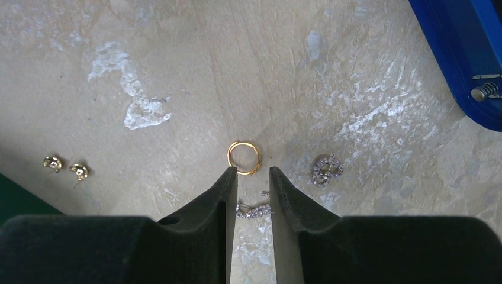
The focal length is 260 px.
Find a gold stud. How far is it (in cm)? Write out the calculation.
Pixel: (52, 163)
Endpoints: (43, 164), (63, 164)
Apparent size = 63 − 43 = 20 px
Actual size ≈ 1.5 cm
Depth = focal length × actual size / apparent size = 260 × 1.5 / 20 = 19.5 cm
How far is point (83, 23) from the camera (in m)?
0.15
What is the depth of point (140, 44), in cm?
15.4
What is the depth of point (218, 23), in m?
0.15
